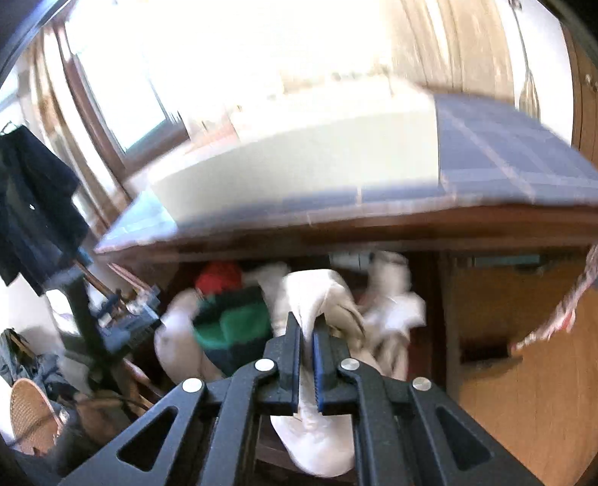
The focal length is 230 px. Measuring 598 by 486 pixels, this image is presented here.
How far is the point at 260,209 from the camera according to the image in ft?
0.861

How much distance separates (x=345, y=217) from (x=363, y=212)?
1.7 cm

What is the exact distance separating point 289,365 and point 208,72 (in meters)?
0.852

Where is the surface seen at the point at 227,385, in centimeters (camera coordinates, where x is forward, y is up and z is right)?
(6.6, -4.8, -2.5)

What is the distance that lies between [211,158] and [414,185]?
0.695 feet

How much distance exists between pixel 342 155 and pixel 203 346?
25.5cm

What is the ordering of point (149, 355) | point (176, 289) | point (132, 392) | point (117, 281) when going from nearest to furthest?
point (132, 392) < point (149, 355) < point (176, 289) < point (117, 281)

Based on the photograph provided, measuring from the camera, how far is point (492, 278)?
0.789 feet

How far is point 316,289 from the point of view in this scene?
0.104m

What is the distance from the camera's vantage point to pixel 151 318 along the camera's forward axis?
0.206m

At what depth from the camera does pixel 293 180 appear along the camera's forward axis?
0.237 meters

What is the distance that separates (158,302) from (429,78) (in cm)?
79.8

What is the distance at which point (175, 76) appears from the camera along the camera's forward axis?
59.5 cm

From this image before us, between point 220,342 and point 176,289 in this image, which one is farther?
point 176,289

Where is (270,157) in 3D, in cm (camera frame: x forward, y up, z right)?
(21.8, 8.4, -2.8)

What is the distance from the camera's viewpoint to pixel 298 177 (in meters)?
0.232

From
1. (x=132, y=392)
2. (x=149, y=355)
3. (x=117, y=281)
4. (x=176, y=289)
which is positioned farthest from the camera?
(x=117, y=281)

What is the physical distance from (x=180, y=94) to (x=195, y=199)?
0.690 m

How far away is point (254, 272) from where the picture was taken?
14.36 inches

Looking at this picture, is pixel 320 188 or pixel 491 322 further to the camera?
pixel 491 322

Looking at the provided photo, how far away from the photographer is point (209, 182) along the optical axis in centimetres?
25.7

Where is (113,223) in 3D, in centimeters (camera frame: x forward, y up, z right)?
(116.8, 14.9, -120.8)

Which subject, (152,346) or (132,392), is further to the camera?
(152,346)
